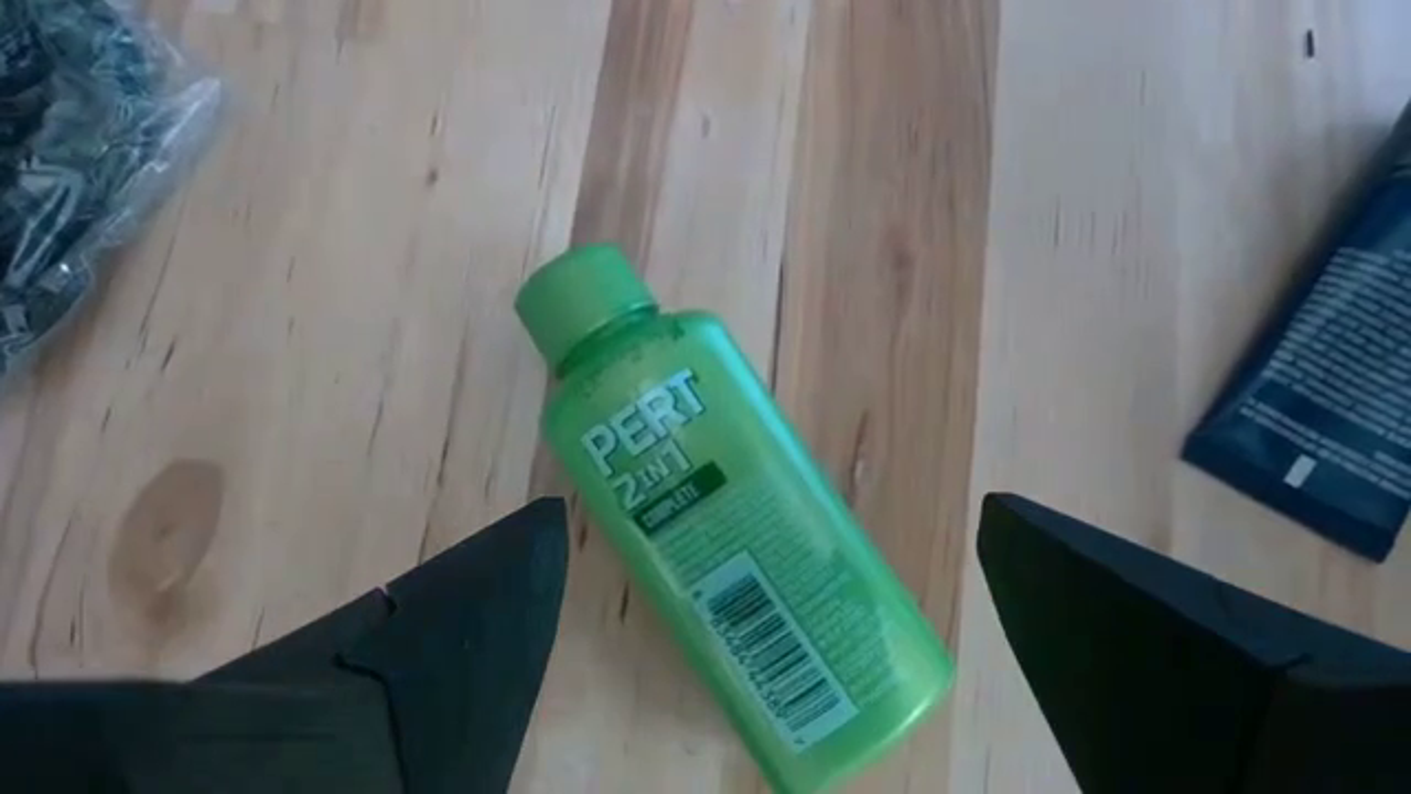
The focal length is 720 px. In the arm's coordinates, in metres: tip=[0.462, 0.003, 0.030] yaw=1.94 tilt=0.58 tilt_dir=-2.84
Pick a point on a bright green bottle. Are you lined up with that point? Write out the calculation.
Bright green bottle: at (717, 550)
Where the gripper would land: (785, 518)
Error right in the picture ≈ -0.011 m
Error up in the picture ≈ -0.006 m
Picture right, in the arm's axes = (cos(yaw), sin(yaw)) = (cos(1.94), sin(1.94)) = (-0.361, 0.933)
Picture up, in the arm's axes = (-sin(yaw), cos(yaw)) = (-0.933, -0.361)
Move = error right × picture right + error up × picture up = -0.011 × (-0.361, 0.933) + (-0.006) × (-0.933, -0.361) = (0.010, -0.008) m
Target = tip + move = (0.462, 0.003) + (0.010, -0.008) = (0.472, -0.005) m
Length of the move = √(0.010² + (-0.008)²) = 0.013 m
Lined up (within 0.02 m)? 0.013 < 0.02, so yes
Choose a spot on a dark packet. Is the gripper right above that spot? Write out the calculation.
Dark packet: at (1323, 376)
Where the gripper would land: (785, 518)
Error right in the picture ≈ 0.110 m
Error up in the picture ≈ 0.029 m
Picture right, in the arm's axes = (cos(yaw), sin(yaw)) = (cos(1.94), sin(1.94)) = (-0.361, 0.933)
Picture up, in the arm's axes = (-sin(yaw), cos(yaw)) = (-0.933, -0.361)
Move = error right × picture right + error up × picture up = 0.110 × (-0.361, 0.933) + 0.029 × (-0.933, -0.361) = (-0.067, 0.092) m
Target = tip + move = (0.462, 0.003) + (-0.067, 0.092) = (0.395, 0.095) m
Length of the move = √((-0.067)² + 0.092²) = 0.114 m
Lined up (within 0.02 m)? 0.114 ≥ 0.02, so no
